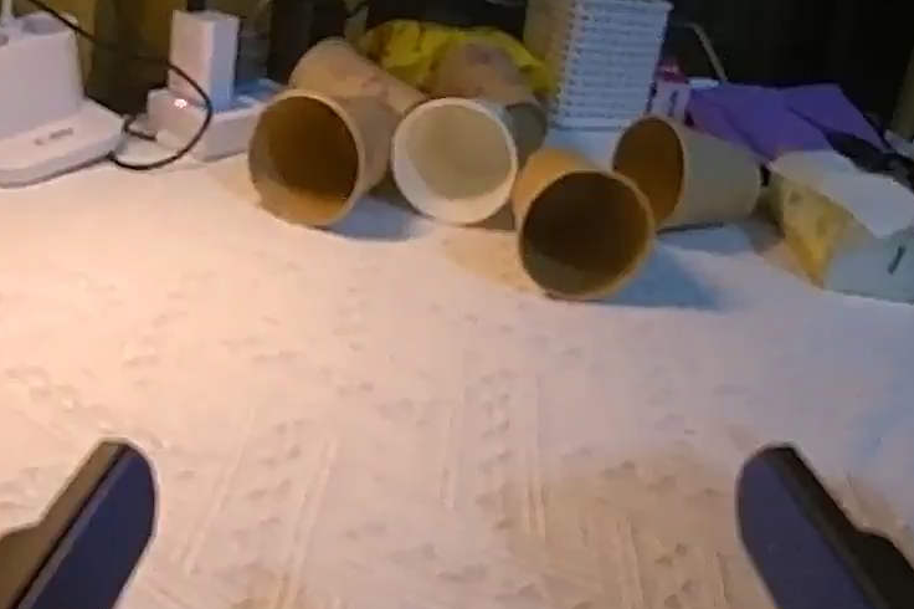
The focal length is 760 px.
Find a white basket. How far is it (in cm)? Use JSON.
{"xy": [601, 46], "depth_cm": 60.7}
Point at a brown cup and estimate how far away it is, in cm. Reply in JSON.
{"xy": [580, 220], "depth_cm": 41.4}
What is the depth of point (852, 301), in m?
0.429
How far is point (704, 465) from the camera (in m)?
0.286
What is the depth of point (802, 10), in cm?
111.0
